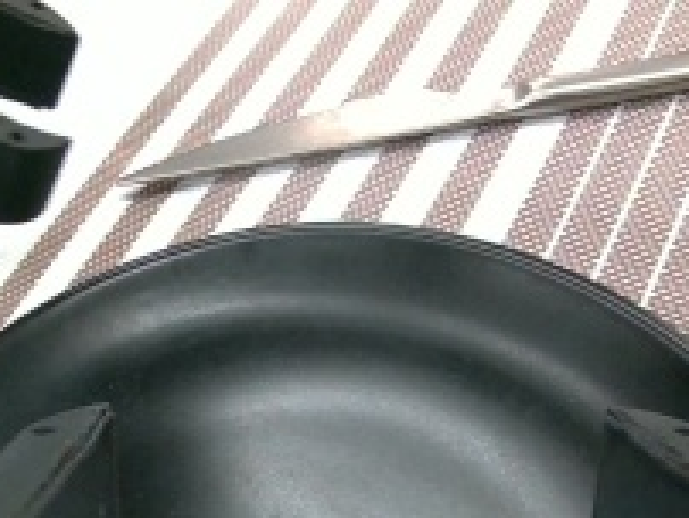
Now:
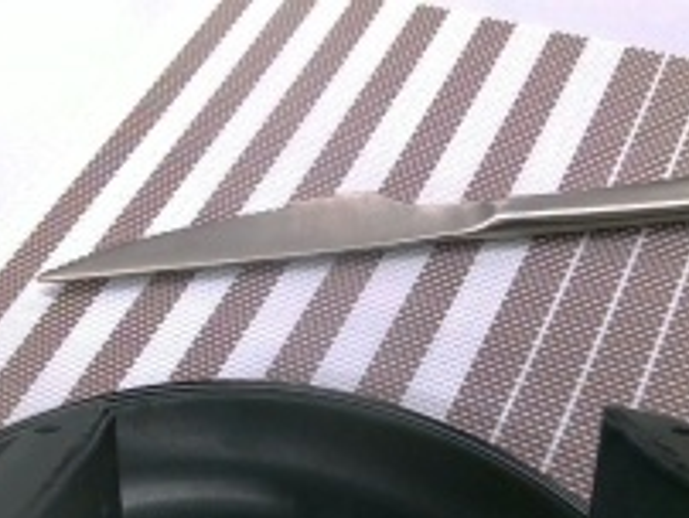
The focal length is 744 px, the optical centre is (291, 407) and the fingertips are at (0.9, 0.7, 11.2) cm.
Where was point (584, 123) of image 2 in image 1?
[622, 5]
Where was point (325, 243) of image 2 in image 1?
[375, 133]
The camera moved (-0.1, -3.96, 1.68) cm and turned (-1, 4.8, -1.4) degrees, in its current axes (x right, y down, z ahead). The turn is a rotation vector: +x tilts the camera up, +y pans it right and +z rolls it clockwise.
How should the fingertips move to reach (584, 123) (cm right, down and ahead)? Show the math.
In image 1: (622, 5)
Lens distortion: small
Corrected for the turn = (622, 5) rotated by (1, -4.8, 1.4) degrees = (562, 9)
Parallax in y = 9 − 123 = -114 px
Pixels from centre = 9 − 407 = -398 px
Depth = (focal length × move down − pixels from centre × move ahead) ÷ parallax = (744 × (-3.96) − (-398) × 1.68) ÷ (-114) = (-2946.24 − (-668.64)) ÷ (-114) = -2277.6 ÷ (-114) = 20.0 cm
Right of the camera = (x − centre x) × depth ÷ focal length = (584 − 291) × 20.0 ÷ 744 = 7.9 cm
Down from the camera = (y − centre y) × depth ÷ focal length = (123 − 407) × 20.0 ÷ 744 = -7.6 cm
From the fingertips = (right, down, depth) − fingertips = (7.9, -7.6, 20.0) − (0.9, 0.7, 11.2) = (7.0, -8.3, 8.8) cm
Would the fingertips close on that exact spot? no
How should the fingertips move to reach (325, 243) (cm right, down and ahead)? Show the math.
In image 1: (375, 133)
Lens distortion: small
Corrected for the turn = (375, 133) rotated by (1, -4.8, 1.4) degrees = (319, 121)
Parallax in y = 121 − 243 = -122 px
Pixels from centre = 121 − 407 = -286 px
Depth = (focal length × move down − pixels from centre × move ahead) ÷ parallax = (744 × (-3.96) − (-286) × 1.68) ÷ (-122) = (-2946.24 − (-480.48)) ÷ (-122) = -2465.76 ÷ (-122) = 20.2 cm
Right of the camera = (x − centre x) × depth ÷ focal length = (325 − 291) × 20.2 ÷ 744 = 0.9 cm
Down from the camera = (y − centre y) × depth ÷ focal length = (243 − 407) × 20.2 ÷ 744 = -4.5 cm
From the fingertips = (right, down, depth) − fingertips = (0.9, -4.5, 20.2) − (0.9, 0.7, 11.2) = (0.0, -5.2, 9.0) cm
Would the fingertips close on that exact spot? no
